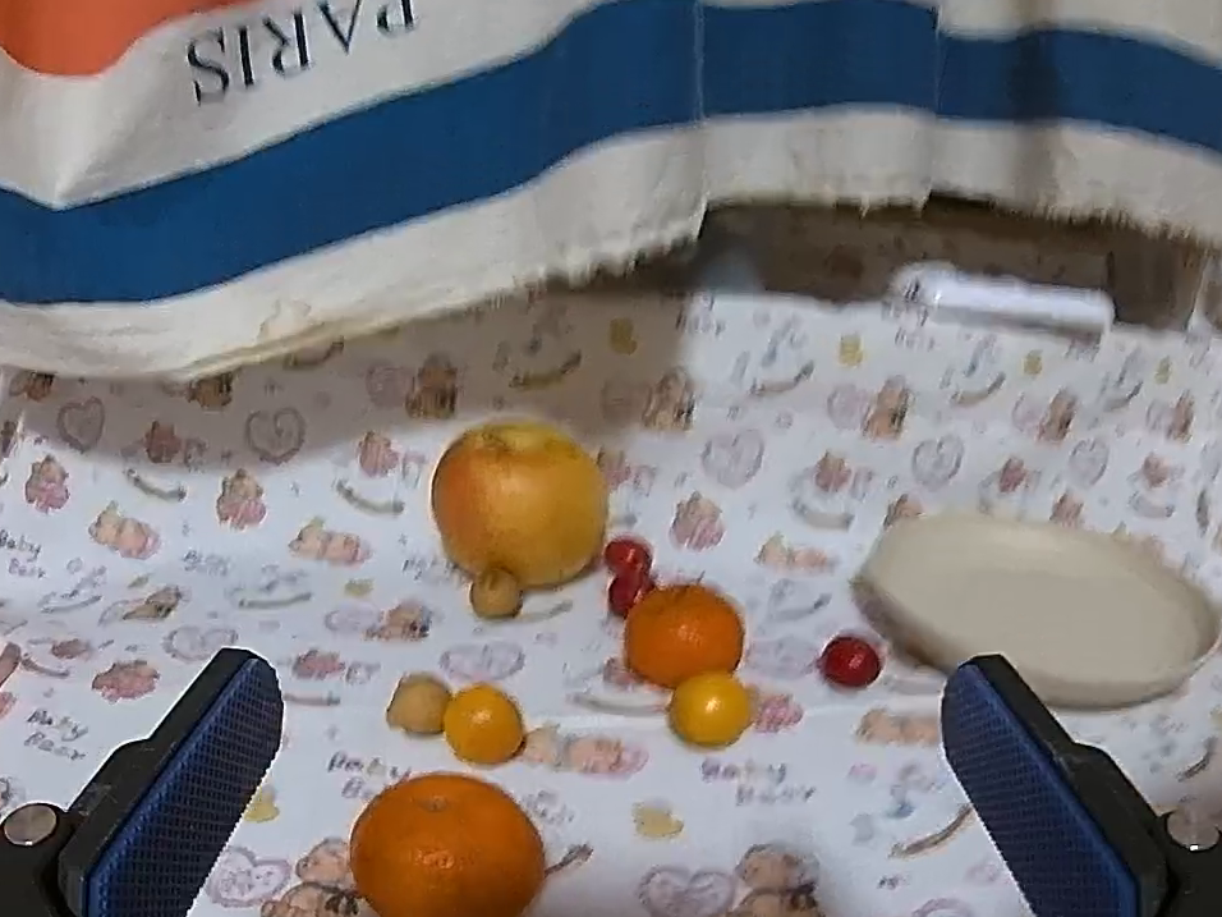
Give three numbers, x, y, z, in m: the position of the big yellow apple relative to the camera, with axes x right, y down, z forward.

(-0.039, 0.034, 0.360)

